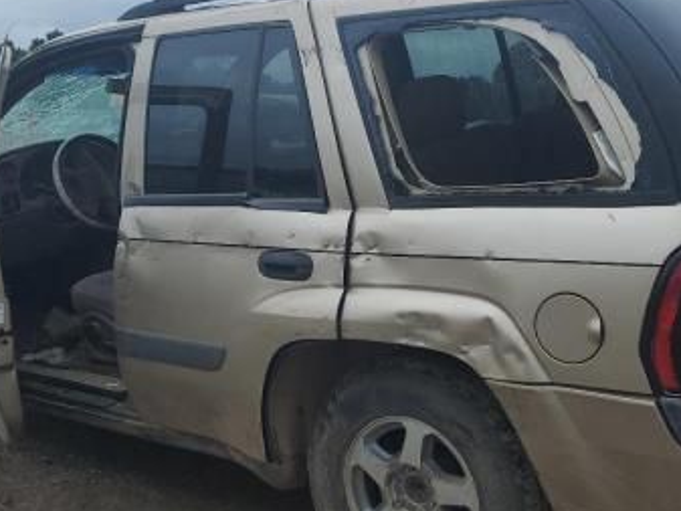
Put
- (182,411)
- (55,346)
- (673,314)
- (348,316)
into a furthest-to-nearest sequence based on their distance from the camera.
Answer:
(55,346), (182,411), (348,316), (673,314)

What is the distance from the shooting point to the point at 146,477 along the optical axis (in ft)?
14.4

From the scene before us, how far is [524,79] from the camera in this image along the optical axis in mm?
2983

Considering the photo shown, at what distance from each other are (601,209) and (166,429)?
1877 millimetres

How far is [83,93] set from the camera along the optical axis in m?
4.81

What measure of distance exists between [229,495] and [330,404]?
109 cm

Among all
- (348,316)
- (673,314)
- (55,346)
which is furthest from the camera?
(55,346)

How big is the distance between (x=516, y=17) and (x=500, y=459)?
1.23m

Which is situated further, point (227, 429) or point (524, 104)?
point (227, 429)

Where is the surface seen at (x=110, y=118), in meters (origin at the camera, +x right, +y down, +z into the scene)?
(-1.09, -0.65, 5.09)

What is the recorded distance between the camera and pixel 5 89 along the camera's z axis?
13.9 ft

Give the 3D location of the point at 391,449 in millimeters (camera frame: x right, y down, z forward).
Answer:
(156, 596, 3246)

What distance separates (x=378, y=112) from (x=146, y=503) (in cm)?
187

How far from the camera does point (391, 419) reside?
3141 millimetres

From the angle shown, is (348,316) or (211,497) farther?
(211,497)

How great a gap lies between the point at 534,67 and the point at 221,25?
1.21 meters

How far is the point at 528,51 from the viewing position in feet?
9.73

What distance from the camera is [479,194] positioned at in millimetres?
2974

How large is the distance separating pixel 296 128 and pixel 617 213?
1138 millimetres

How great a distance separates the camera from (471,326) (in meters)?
2.87

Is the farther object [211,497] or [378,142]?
[211,497]

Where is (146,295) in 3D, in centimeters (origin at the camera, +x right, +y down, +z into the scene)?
(-68, 14, 374)

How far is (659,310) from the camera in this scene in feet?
8.50
